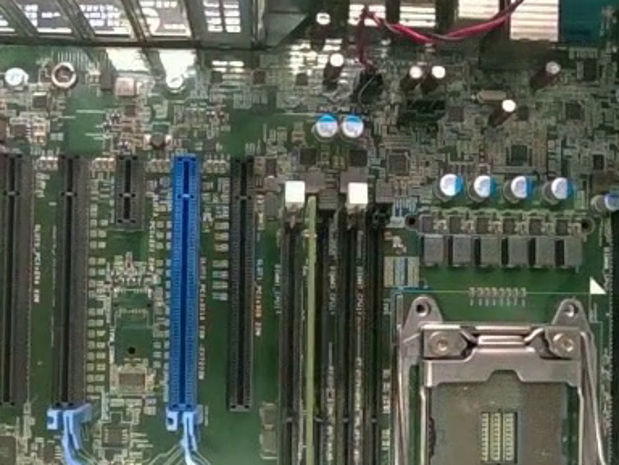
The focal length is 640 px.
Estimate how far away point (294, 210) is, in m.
0.223
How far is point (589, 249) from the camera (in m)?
0.241
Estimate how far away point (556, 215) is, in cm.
24.0
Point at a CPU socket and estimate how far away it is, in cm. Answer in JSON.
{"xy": [497, 430], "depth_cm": 23.5}
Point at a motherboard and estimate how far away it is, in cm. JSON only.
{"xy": [189, 289], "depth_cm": 22.9}
